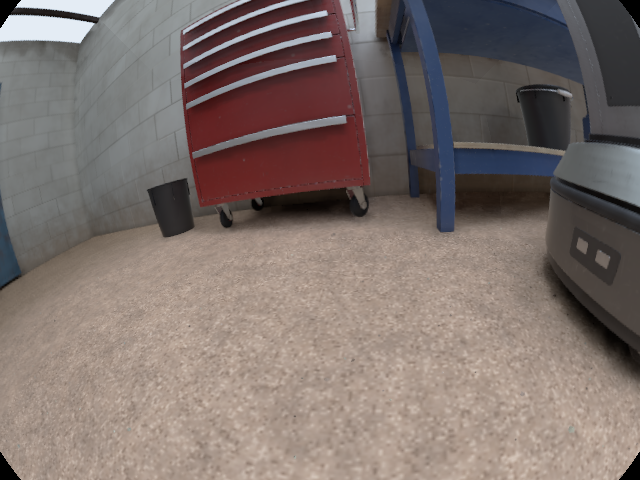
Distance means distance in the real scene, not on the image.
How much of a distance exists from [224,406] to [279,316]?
0.174 meters

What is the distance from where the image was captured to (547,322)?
0.661ft

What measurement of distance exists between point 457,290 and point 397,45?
43.12 inches

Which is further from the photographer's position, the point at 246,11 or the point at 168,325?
the point at 246,11

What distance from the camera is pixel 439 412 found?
158 mm

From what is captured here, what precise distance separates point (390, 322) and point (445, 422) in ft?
0.545

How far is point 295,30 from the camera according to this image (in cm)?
54.8

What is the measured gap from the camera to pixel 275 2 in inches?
19.89

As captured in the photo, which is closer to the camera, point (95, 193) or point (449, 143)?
point (449, 143)

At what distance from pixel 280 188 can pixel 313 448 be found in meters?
0.731

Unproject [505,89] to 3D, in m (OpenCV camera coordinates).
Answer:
(1.001, -0.812, 0.769)

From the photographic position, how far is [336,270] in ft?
1.556

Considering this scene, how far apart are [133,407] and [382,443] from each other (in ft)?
0.973

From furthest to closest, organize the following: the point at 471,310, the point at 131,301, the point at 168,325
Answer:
the point at 131,301 → the point at 168,325 → the point at 471,310

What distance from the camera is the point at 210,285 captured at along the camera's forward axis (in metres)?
0.479

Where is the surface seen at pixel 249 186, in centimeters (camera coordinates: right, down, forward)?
(-25.3, -19.2, 78.9)

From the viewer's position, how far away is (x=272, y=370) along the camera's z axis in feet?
0.811

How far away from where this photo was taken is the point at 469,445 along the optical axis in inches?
4.47

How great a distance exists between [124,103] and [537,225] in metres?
2.728

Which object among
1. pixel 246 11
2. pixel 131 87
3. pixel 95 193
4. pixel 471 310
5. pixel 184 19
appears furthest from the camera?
pixel 95 193

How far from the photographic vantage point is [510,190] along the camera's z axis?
0.966 meters

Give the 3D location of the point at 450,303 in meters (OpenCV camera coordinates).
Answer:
(0.202, 0.098, 0.309)

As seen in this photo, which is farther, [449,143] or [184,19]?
[184,19]
